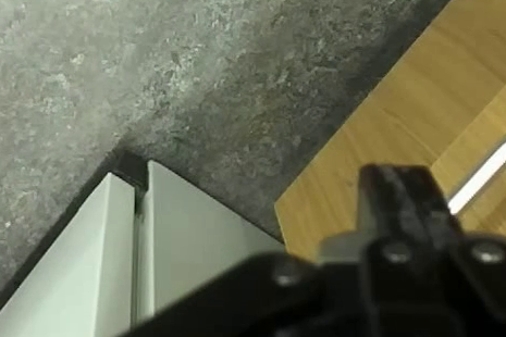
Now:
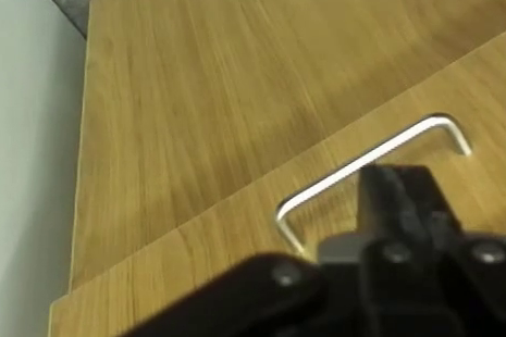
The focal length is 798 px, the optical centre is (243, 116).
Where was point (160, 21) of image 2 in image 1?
hidden
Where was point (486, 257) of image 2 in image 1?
on the gripper
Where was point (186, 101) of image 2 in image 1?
out of view
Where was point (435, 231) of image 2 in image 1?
on the gripper
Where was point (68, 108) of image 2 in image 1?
hidden
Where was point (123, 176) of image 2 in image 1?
out of view
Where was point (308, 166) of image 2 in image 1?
out of view
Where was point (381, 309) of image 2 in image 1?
on the gripper
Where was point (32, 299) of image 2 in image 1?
out of view
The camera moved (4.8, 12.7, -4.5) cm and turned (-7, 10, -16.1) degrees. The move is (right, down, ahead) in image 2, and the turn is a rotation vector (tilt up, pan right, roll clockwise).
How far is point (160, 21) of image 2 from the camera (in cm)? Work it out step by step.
Same point in image 1: hidden, so can't triangulate
Depth ≈ 83.7 cm
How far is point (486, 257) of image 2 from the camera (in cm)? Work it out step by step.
Same point in image 1: it moves with the camera, so can't triangulate
Depth ≈ 12.6 cm
